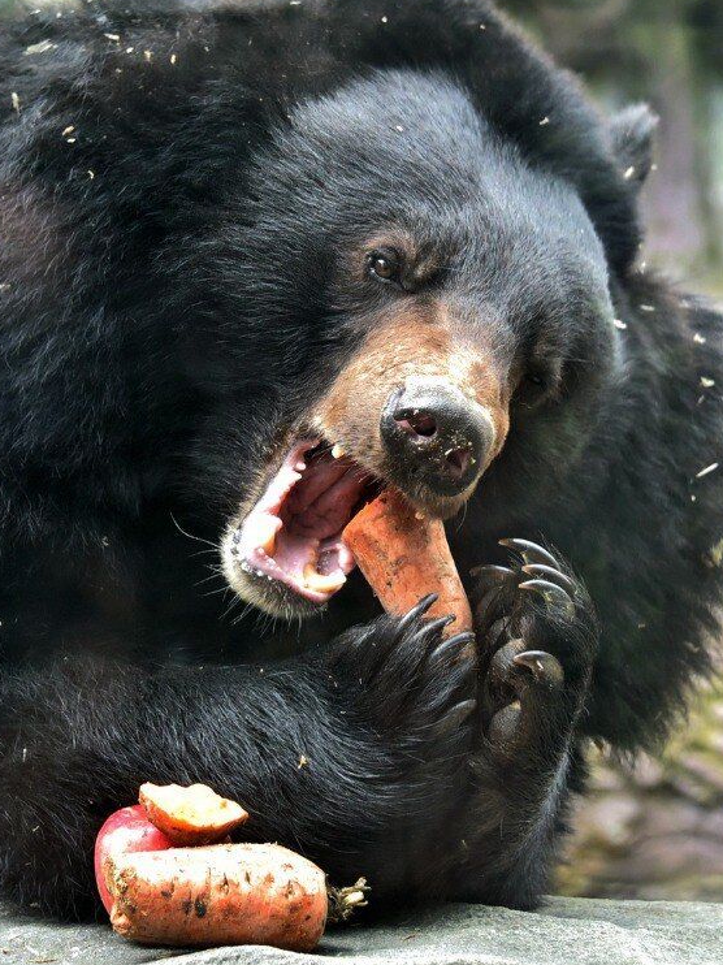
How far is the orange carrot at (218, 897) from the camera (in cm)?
199.3
